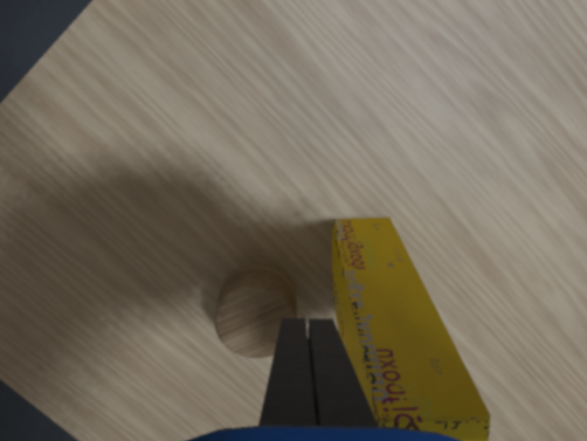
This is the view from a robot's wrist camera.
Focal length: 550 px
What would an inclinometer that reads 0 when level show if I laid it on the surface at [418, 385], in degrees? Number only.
90
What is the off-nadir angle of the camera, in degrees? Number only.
22
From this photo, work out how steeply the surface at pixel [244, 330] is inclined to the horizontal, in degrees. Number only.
0
